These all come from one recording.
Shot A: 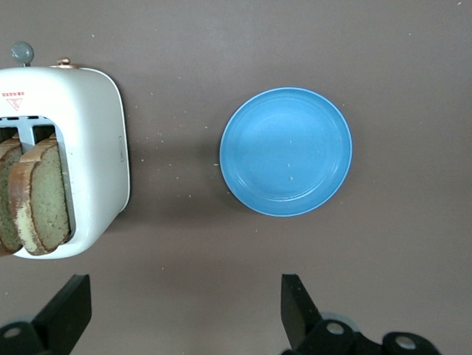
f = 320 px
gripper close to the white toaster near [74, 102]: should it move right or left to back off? Right.
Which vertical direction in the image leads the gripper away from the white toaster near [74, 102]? Down.
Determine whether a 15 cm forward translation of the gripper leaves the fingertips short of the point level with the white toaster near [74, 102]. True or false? True.
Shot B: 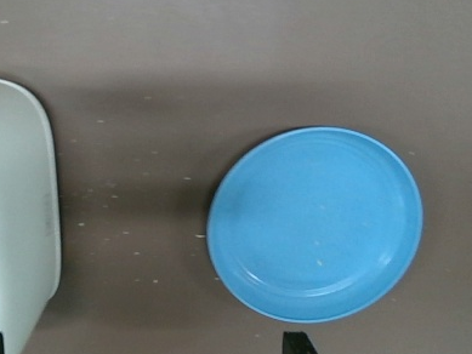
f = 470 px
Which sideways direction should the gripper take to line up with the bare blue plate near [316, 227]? Right.
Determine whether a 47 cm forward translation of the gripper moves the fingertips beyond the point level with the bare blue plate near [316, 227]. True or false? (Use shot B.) True.
